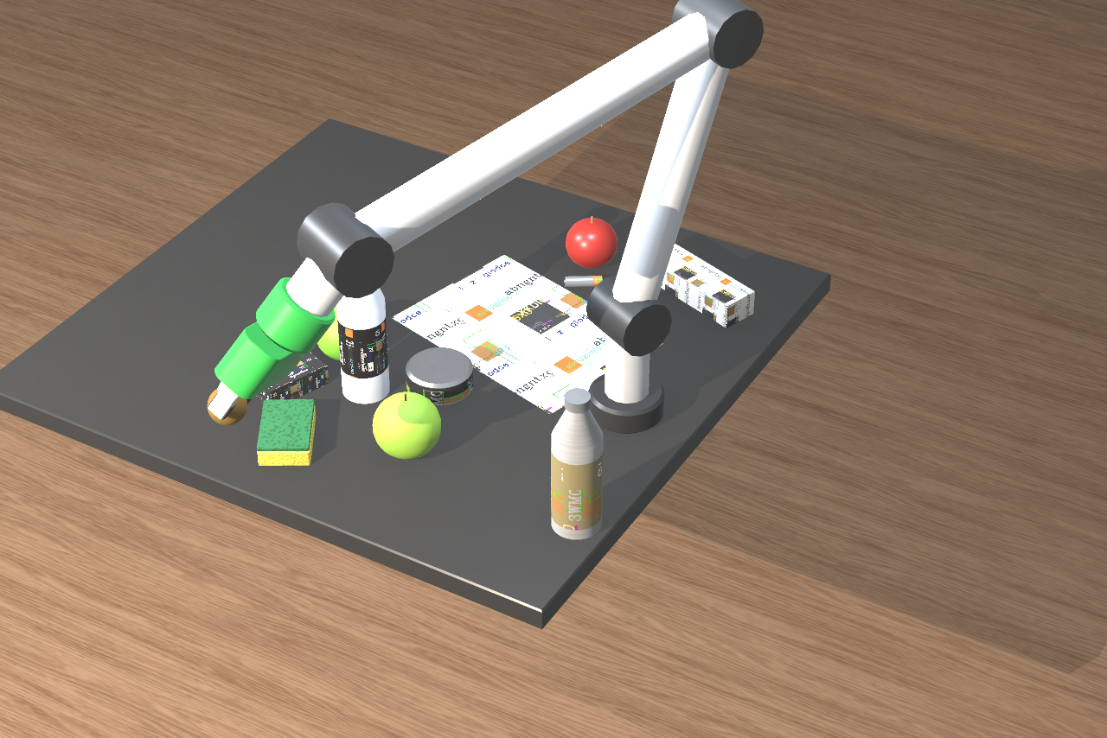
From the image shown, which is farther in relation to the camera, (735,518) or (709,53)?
(735,518)

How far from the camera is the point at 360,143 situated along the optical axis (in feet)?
10.83

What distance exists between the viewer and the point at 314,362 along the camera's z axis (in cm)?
281.4

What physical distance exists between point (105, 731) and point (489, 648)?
0.59 metres

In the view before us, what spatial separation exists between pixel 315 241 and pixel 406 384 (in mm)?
545

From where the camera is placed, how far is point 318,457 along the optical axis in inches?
106.60

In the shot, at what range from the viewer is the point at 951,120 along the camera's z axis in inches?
184.63

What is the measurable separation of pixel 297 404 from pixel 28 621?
941mm

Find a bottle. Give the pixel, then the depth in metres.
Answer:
(577, 469), 2.522 metres

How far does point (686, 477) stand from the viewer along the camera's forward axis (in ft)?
12.28

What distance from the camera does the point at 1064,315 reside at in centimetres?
411.9

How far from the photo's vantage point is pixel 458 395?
2786mm

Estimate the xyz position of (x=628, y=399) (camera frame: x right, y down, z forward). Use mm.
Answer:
(92, 38, 2733)

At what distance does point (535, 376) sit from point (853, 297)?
1.46 metres

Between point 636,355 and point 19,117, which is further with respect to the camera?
point 19,117

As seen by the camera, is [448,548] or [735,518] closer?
[448,548]

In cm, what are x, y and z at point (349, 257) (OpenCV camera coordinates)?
(-20.8, -11.4, 226.1)

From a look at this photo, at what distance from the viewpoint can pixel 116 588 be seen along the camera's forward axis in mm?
3520
